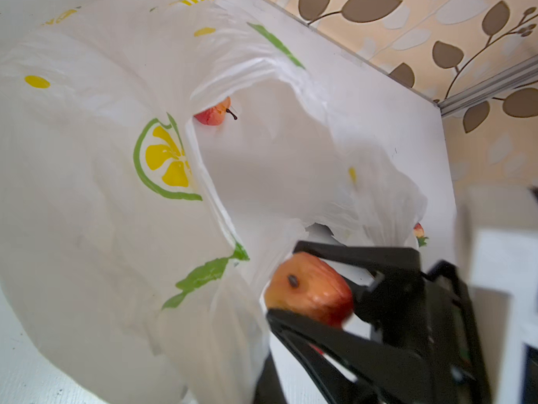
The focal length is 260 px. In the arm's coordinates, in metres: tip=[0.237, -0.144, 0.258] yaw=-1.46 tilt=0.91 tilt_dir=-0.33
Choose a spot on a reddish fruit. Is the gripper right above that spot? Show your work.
Reddish fruit: at (307, 290)
Where the gripper would land: (139, 296)
Error right in the picture ~ 0.062 m
Error up in the picture ~ 0.012 m
Picture right, in the arm's axes = (cos(yaw), sin(yaw)) = (cos(-1.46), sin(-1.46)) = (0.111, -0.994)
Picture up, in the arm's axes = (-sin(yaw), cos(yaw)) = (0.994, 0.111)
Move = error right * picture right + error up * picture up = 0.062 * (0.111, -0.994) + 0.012 * (0.994, 0.111) = (0.019, -0.060) m
Goal = tip + move = (0.237, -0.144) + (0.019, -0.060) = (0.256, -0.204) m
Distance to move = sqrt(0.019**2 + (-0.060)**2) = 0.063 m
Lined up (within 0.02 m)? 0.063 >= 0.02, so no
